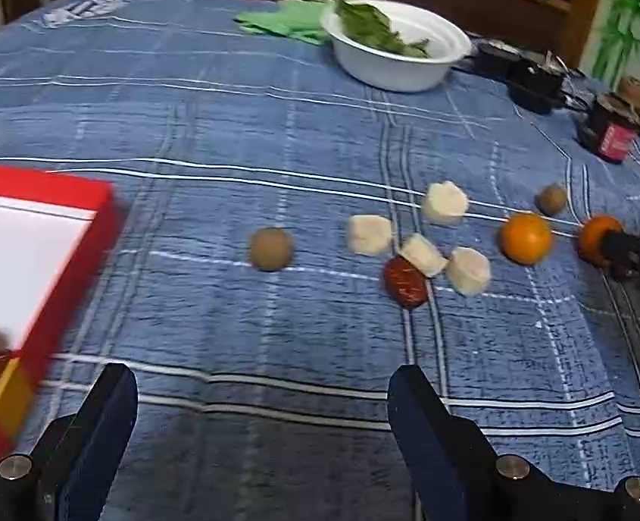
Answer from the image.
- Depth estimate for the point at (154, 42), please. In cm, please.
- Around 44.5 cm.
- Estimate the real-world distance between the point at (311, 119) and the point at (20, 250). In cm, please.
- Around 23.5 cm.
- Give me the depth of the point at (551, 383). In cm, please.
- Around 21.4 cm.
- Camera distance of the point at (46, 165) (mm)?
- Around 277 mm.
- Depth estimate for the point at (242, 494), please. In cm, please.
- Around 15.7 cm.
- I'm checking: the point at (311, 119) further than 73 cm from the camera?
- No.
